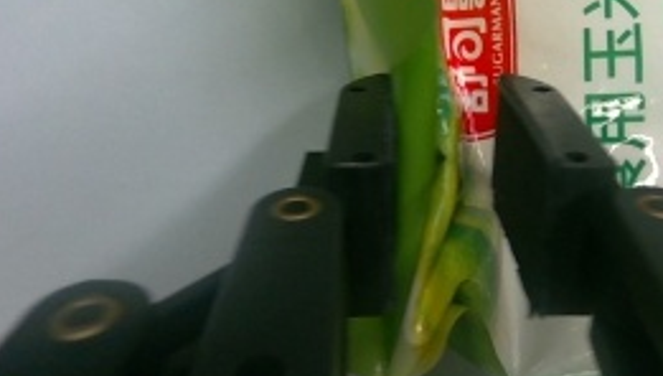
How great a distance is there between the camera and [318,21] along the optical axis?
0.423 feet

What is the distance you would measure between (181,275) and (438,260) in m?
0.051

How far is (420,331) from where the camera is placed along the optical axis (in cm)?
9.0

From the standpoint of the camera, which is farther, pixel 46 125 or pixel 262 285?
pixel 46 125

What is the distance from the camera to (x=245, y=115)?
0.122 meters

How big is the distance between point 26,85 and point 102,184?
2.8cm

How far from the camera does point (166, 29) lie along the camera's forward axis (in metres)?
0.127

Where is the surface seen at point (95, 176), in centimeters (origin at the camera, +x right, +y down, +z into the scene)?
(-4.6, -0.3, 11.7)

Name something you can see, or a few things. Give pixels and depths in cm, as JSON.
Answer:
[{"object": "corn starch bag", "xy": [659, 62], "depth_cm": 9.2}]

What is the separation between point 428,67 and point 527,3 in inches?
0.96

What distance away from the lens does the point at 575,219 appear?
0.235ft

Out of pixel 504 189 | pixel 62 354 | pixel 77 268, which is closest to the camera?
pixel 62 354

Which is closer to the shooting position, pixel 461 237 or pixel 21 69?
pixel 461 237

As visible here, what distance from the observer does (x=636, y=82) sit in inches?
3.55

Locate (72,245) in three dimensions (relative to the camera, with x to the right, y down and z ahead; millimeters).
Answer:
(-49, 11, 113)

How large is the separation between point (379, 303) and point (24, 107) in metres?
0.086

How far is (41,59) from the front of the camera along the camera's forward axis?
12.4 cm

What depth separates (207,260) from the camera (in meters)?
0.113
